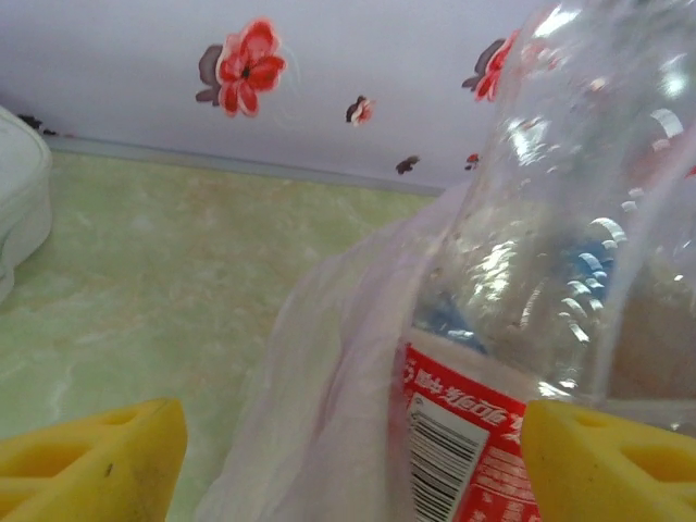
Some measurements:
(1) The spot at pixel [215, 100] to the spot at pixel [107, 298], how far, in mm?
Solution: Approximately 246 millimeters.
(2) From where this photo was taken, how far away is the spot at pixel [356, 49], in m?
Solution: About 0.473 meters.
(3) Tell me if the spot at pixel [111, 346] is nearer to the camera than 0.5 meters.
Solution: yep
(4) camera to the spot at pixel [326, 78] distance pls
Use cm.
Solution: Around 49.5 centimeters.
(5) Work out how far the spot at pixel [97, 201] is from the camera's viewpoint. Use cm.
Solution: About 42.1 centimeters from the camera.
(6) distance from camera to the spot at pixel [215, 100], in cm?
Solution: 47.9 centimeters, roughly.
